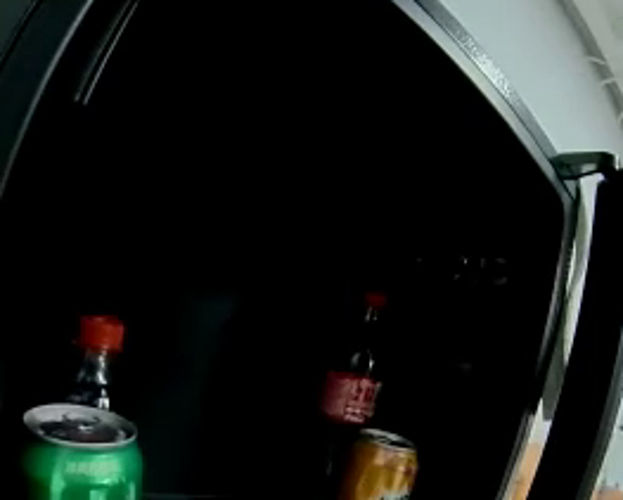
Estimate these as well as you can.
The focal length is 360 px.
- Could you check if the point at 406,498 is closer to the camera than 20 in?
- Yep.
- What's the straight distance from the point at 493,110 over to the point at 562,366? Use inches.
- About 8.0 in.
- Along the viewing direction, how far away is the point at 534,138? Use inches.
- About 9.5 in.
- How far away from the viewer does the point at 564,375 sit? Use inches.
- About 9.1 in.
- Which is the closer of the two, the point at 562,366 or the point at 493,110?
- The point at 493,110.
